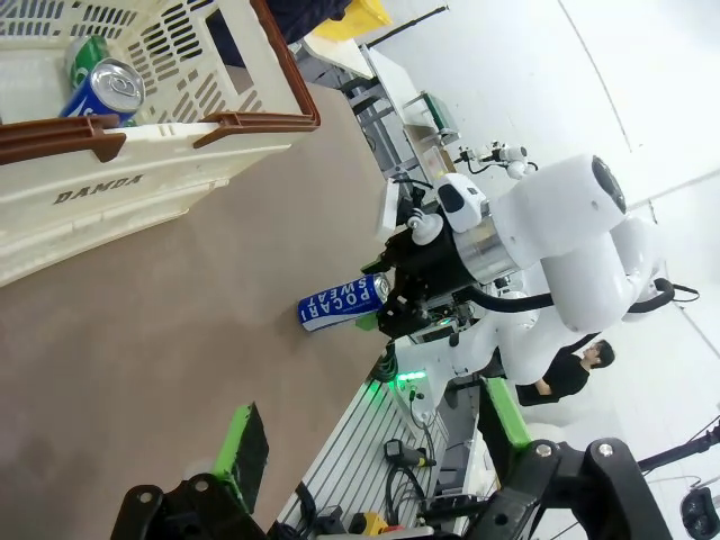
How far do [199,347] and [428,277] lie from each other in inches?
10.74

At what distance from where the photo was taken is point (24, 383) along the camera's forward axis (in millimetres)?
240

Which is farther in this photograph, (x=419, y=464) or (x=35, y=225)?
(x=419, y=464)

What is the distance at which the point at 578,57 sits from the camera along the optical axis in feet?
8.433

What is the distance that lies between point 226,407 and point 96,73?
1.199ft

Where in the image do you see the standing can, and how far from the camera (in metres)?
(339, 305), 0.543 metres

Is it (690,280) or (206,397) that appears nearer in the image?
(206,397)

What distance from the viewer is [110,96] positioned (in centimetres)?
22.5

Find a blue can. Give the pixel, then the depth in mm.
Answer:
(110,89), 227 mm

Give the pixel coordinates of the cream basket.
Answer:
(147, 186)

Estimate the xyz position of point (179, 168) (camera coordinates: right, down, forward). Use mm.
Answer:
(-125, -79, 266)

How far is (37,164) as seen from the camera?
12.8 centimetres

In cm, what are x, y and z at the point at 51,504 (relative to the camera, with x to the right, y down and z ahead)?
(-23.4, 17.4, 21.6)

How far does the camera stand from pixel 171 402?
38.1 cm

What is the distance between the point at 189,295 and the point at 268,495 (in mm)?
258

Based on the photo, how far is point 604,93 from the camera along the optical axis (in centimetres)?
260.7

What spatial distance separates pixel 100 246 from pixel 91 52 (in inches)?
8.03

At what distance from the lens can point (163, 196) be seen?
311mm

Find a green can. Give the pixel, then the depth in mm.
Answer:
[84,53], 305 mm

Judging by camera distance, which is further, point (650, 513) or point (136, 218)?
point (136, 218)

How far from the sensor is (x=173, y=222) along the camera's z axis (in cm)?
46.3
